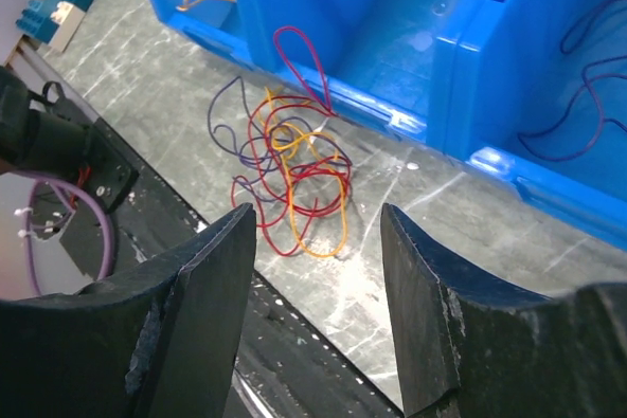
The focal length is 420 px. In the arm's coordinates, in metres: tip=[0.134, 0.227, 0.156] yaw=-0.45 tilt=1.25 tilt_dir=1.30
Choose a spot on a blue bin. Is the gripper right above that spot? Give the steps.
Blue bin: at (513, 82)
Going straight down, the gripper lands at: (431, 256)
Gap right in the image ~ 0.066 m
Gap up in the image ~ 0.086 m
Image right, in the arm's axes = (cos(yaw), sin(yaw)) = (cos(-0.45), sin(-0.45)) = (0.900, -0.435)
Image up, in the arm's axes = (-sin(yaw), cos(yaw)) = (0.435, 0.900)
Move = gap right * image right + gap up * image up = 0.066 * (0.900, -0.435) + 0.086 * (0.435, 0.900) = (0.097, 0.049) m
Target = tip + move = (0.134, 0.227) + (0.097, 0.049) = (0.231, 0.276) m
Distance to move = sqrt(0.097**2 + 0.049**2) = 0.109 m
Lined up (within 0.02 m)? 0.109 >= 0.02, so no
